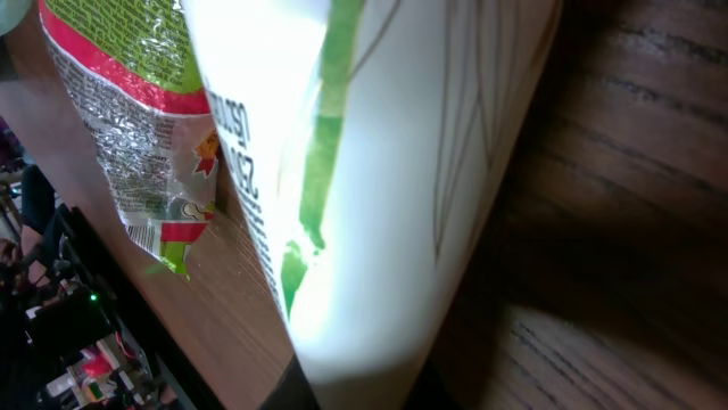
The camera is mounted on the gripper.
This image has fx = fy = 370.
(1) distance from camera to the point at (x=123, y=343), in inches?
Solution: About 16.9 in from the camera.
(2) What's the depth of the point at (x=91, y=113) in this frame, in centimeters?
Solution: It's roughly 12.4 cm from the lens.
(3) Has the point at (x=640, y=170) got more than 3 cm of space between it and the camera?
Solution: Yes
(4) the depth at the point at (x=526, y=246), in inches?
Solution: 3.2 in, roughly.
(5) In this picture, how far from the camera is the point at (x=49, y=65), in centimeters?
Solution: Maybe 29.6 cm.
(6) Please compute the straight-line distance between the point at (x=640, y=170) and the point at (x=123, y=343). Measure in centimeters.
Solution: 52.1 cm or so.
